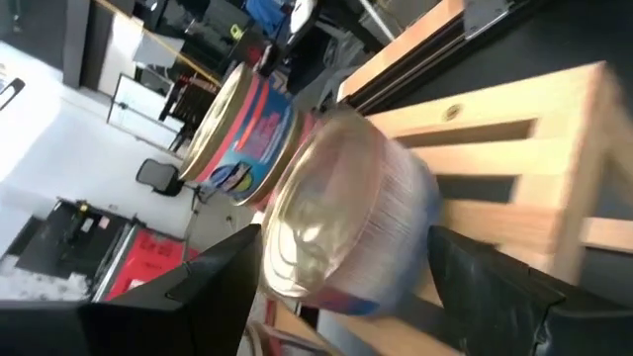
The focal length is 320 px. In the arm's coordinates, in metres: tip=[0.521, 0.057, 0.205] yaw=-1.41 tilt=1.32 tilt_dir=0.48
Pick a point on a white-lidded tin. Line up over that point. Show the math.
White-lidded tin: at (352, 213)
Where the gripper would land: (367, 246)
Gap right in the image ≈ 0.001 m
Gap up in the image ≈ 0.012 m
Image right, in the arm's axes = (cos(yaw), sin(yaw)) = (cos(-1.41), sin(-1.41)) = (0.160, -0.987)
Image up, in the arm's axes = (-sin(yaw), cos(yaw)) = (0.987, 0.160)
Move = gap right × image right + gap up × image up = 0.001 × (0.160, -0.987) + 0.012 × (0.987, 0.160) = (0.012, 0.001) m
New position = tip + move = (0.521, 0.057) + (0.012, 0.001) = (0.533, 0.058) m
Length of the move = √(0.012² + 0.001²) = 0.012 m
Lined up to begin with (within 0.02 m)? 0.012 < 0.02, so yes
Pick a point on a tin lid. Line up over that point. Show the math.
Tin lid: at (326, 189)
Where the gripper would land: (367, 246)
Gap right in the image ≈ -0.009 m
Gap up in the image ≈ 0.029 m
Image right, in the arm's axes = (cos(yaw), sin(yaw)) = (cos(-1.41), sin(-1.41)) = (0.160, -0.987)
Image up, in the arm's axes = (-sin(yaw), cos(yaw)) = (0.987, 0.160)
Move = gap right × image right + gap up × image up = -0.009 × (0.160, -0.987) + 0.029 × (0.987, 0.160) = (0.027, 0.014) m
New position = tip + move = (0.521, 0.057) + (0.027, 0.014) = (0.548, 0.071) m
Length of the move = √(0.027² + 0.014²) = 0.030 m
Lined up to begin with (within 0.02 m)? 0.030 ≥ 0.02, so no
